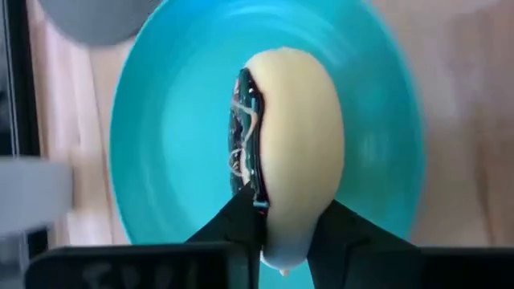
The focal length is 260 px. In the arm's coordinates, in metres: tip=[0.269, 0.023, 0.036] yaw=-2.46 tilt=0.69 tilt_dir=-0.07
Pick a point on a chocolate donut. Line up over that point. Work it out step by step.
Chocolate donut: pixel (290, 152)
Where the gripper would land: (317, 188)
Gap right in the picture ≈ 0.019 m (measured in the arm's xy plane; from this camera angle, the point appears left of the landing spot)
Gap up in the picture ≈ 0.013 m
Picture right, in the arm's axes = (cos(yaw), sin(yaw)) = (cos(-2.46), sin(-2.46)) = (-0.777, -0.630)
Picture up, in the arm's axes = (-sin(yaw), cos(yaw)) = (0.630, -0.777)
Move = gap right · picture right + gap up · picture up = 0.019 · (-0.777, -0.630) + 0.013 · (0.630, -0.777) = (-0.007, -0.022) m
New position = tip + move = (0.269, 0.023) + (-0.007, -0.022) = (0.262, 0.001) m
Length of the move = √((-0.007)² + (-0.022)²) = 0.023 m
Lined up before moving (within 0.02 m)? 0.023 ≥ 0.02, so no
